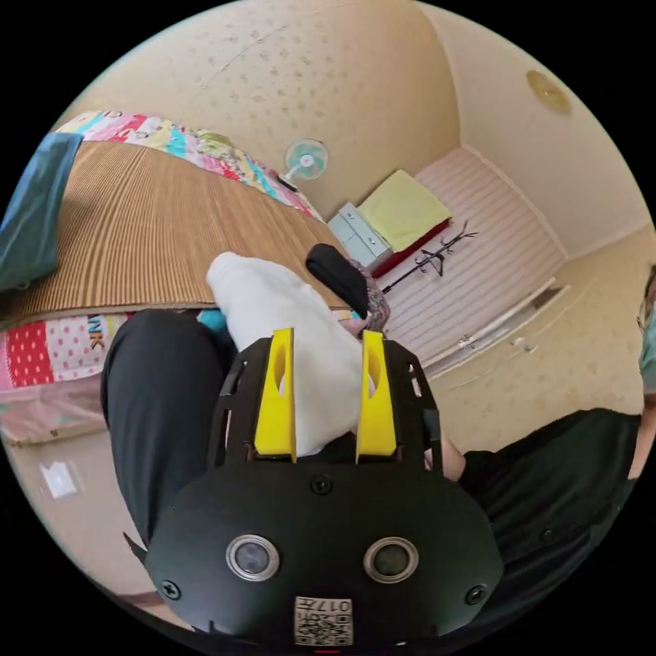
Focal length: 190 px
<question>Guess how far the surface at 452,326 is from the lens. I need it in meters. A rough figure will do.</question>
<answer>2.8</answer>
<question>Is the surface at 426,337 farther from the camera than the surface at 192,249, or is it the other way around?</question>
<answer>surface at 426,337</answer>
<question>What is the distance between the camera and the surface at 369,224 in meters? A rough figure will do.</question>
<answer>2.8</answer>
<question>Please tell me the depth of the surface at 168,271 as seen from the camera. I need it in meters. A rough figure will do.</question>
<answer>0.4</answer>
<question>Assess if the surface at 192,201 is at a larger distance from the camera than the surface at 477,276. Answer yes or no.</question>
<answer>no</answer>
